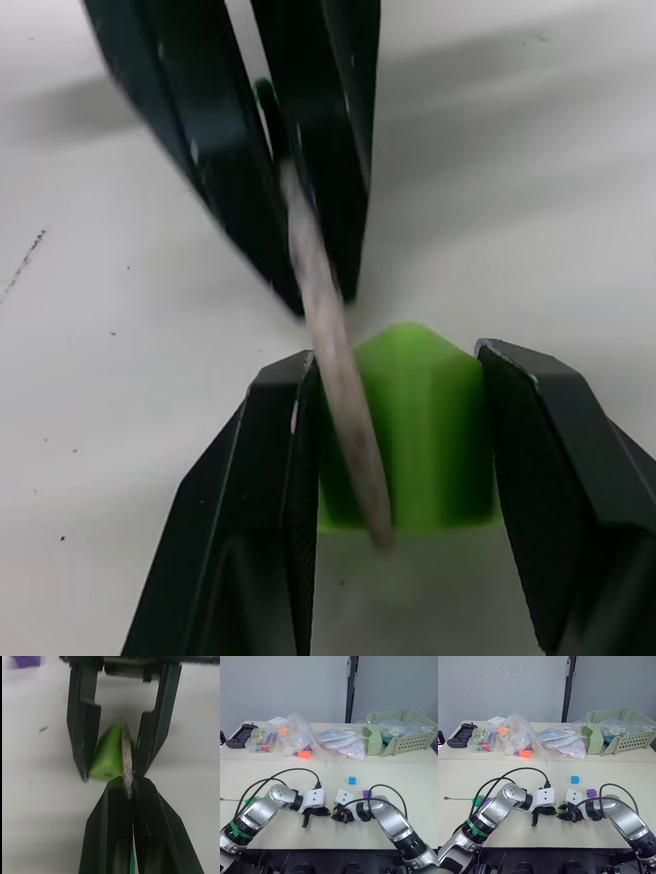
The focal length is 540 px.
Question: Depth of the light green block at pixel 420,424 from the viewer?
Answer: From where the picture was taken, the light green block at pixel 420,424 is about 7.7 cm away.

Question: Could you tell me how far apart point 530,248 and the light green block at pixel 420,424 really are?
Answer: Taking depth into account, point 530,248 and the light green block at pixel 420,424 are 5.2 cm apart.

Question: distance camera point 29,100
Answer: The camera sees point 29,100 at a depth of 13.3 cm.

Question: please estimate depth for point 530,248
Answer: The distance between the lens and point 530,248 is 10.8 cm.

